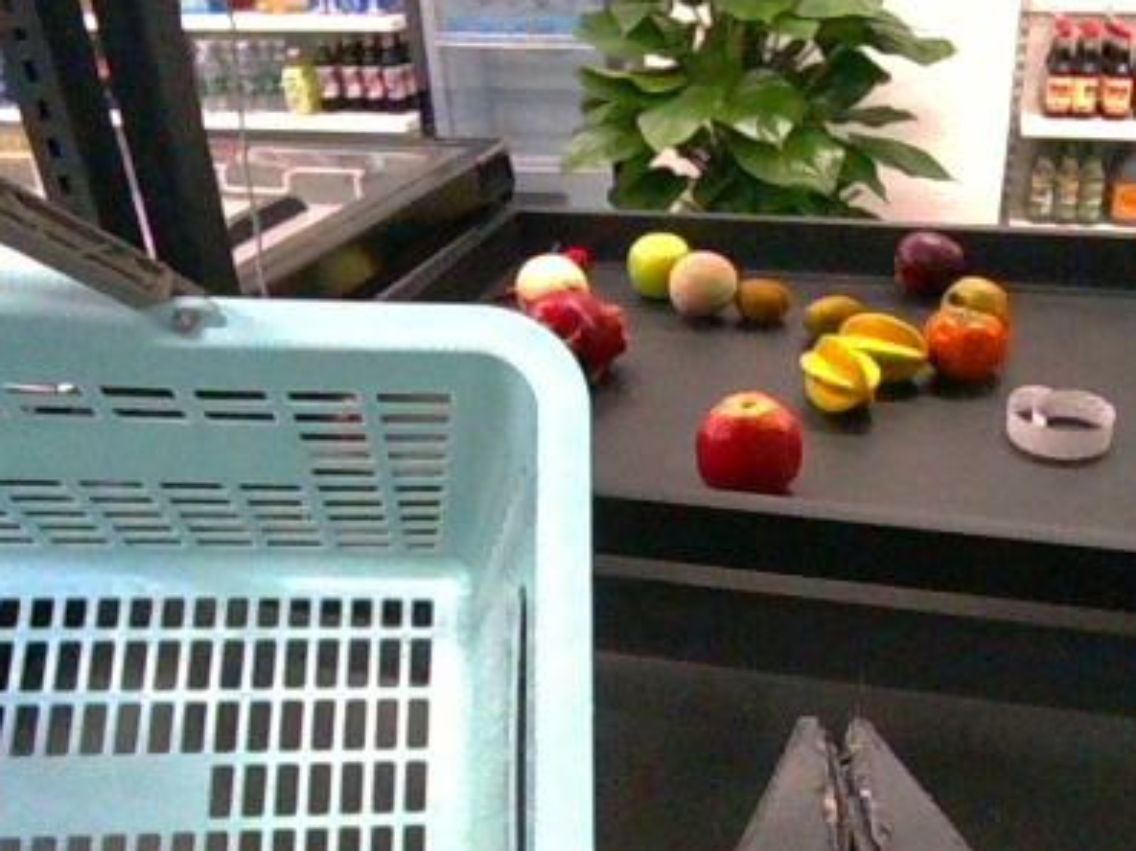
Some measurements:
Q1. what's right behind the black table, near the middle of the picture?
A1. a leafy green plant

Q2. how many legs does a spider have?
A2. eight

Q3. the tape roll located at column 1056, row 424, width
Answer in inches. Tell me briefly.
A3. Somewhere near 4.0 in.

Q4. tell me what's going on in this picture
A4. a gripper is in front of a black table with assorted fruit on it, with a light blue basket on the left and store shelves of bottles in the background.

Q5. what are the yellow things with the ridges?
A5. star fruit

